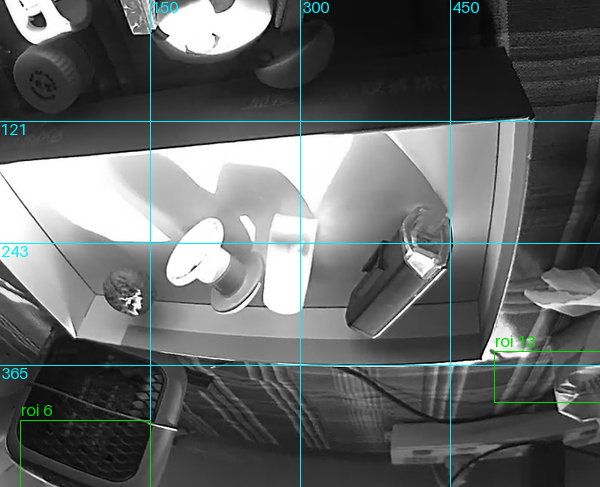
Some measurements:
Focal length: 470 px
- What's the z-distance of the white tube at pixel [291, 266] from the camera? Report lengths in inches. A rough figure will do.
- approx. 7 inches
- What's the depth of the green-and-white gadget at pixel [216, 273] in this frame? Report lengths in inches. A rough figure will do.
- approx. 8 inches
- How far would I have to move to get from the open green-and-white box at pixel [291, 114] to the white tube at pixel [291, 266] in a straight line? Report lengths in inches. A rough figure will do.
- approx. 3 inches
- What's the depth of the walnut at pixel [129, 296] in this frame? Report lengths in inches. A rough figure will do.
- approx. 10 inches
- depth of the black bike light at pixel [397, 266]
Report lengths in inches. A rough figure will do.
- approx. 7 inches
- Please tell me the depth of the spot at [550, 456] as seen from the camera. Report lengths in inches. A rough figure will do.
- approx. 14 inches
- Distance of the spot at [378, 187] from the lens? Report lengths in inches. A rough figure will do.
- approx. 7 inches
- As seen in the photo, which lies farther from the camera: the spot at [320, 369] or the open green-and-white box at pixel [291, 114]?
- the spot at [320, 369]
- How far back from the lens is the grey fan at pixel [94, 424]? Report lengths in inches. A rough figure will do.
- approx. 12 inches
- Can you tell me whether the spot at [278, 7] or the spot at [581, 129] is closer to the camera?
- the spot at [278, 7]
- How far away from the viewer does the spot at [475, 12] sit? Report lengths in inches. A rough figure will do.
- approx. 5 inches
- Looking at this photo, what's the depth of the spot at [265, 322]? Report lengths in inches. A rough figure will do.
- approx. 10 inches
